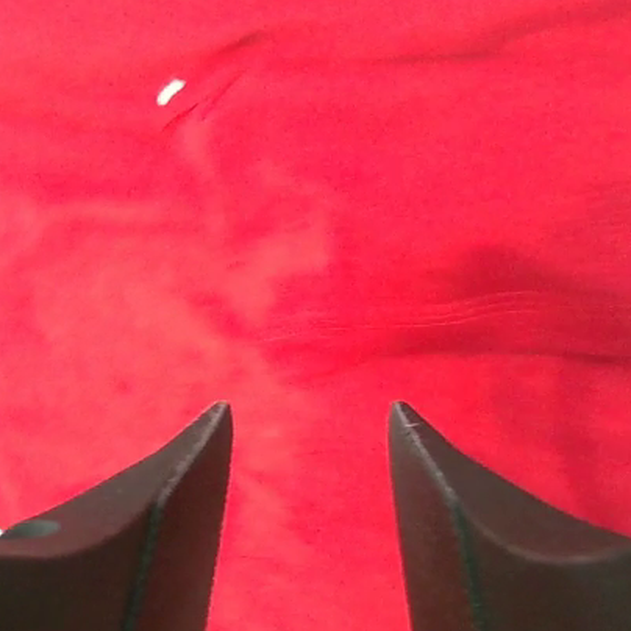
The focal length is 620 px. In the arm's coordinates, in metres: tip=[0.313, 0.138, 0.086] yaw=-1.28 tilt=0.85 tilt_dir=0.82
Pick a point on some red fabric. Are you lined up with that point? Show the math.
Red fabric: at (495, 192)
Where the gripper would land, going straight down: (417, 363)
Gap right in the image ≈ 0.026 m
Gap up in the image ≈ 0.055 m
Image right, in the arm's axes = (cos(yaw), sin(yaw)) = (cos(-1.28), sin(-1.28)) = (0.287, -0.958)
Image up, in the arm's axes = (-sin(yaw), cos(yaw)) = (0.958, 0.287)
Move = gap right · image right + gap up · image up = 0.026 · (0.287, -0.958) + 0.055 · (0.958, 0.287) = (0.060, -0.009) m
New position = tip + move = (0.313, 0.138) + (0.060, -0.009) = (0.373, 0.129) m
Length of the move = √(0.060² + (-0.009)²) = 0.061 m
Lined up (within 0.02 m)? 0.061 ≥ 0.02, so no
